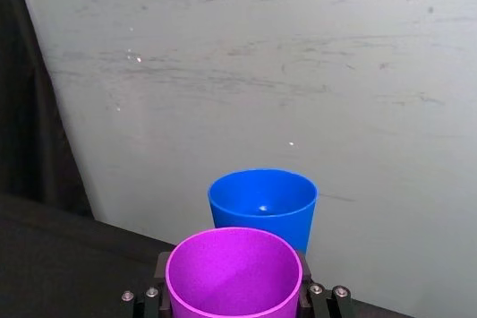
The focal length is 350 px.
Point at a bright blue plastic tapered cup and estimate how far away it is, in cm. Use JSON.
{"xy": [263, 202], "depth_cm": 23.9}
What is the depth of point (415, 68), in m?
0.473
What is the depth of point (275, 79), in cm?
58.5
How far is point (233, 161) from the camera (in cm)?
69.8
